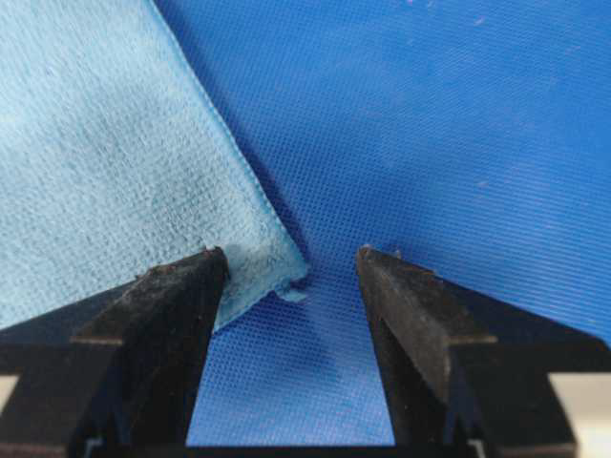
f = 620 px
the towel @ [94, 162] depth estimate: 18 centimeters.
